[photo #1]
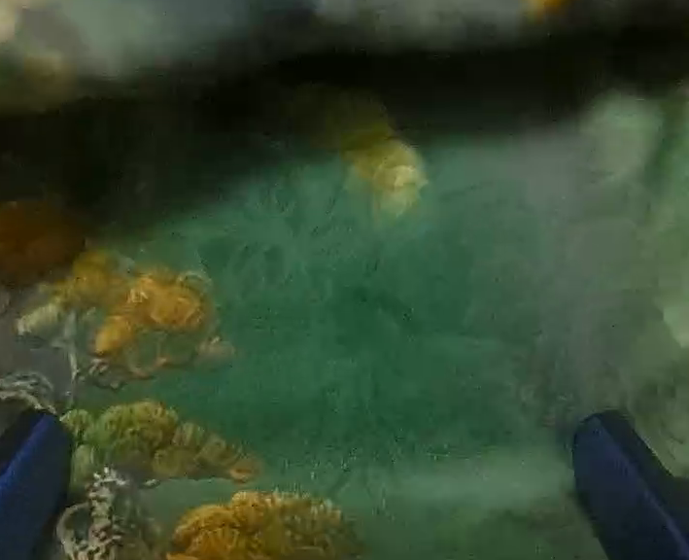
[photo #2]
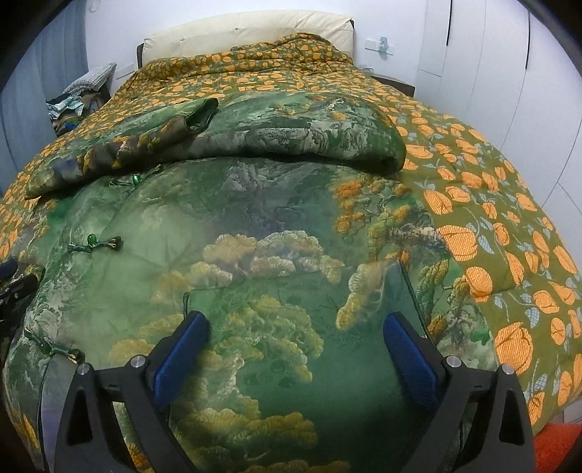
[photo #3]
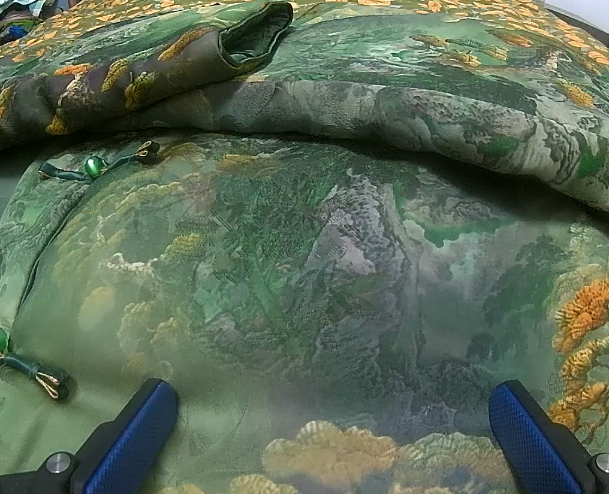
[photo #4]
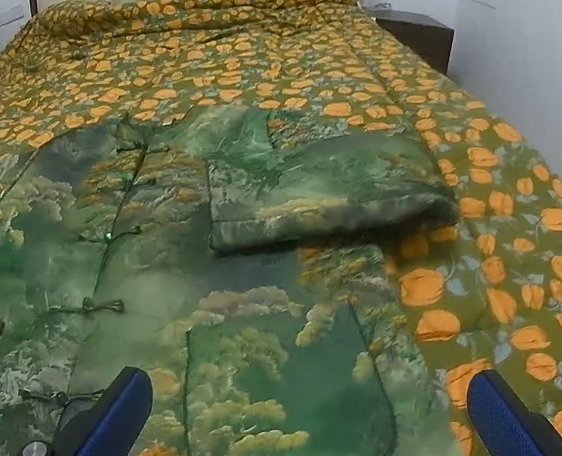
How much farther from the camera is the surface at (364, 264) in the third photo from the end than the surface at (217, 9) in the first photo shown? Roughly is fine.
3 cm
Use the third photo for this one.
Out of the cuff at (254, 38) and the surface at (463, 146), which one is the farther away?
the cuff at (254, 38)
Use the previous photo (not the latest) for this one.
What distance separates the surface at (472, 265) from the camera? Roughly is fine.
10 cm
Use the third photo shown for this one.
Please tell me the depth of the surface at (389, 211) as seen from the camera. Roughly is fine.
11 cm
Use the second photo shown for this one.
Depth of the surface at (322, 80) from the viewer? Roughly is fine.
66 cm
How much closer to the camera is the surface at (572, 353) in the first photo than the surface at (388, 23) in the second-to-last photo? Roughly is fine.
10 cm
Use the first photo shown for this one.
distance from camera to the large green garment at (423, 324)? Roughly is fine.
11 cm
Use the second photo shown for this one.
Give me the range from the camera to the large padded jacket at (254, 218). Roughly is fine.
14 cm
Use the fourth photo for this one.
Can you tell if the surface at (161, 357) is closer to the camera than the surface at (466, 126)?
yes
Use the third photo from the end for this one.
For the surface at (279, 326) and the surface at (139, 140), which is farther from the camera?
the surface at (139, 140)
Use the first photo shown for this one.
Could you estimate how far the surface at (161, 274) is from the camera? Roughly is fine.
11 cm
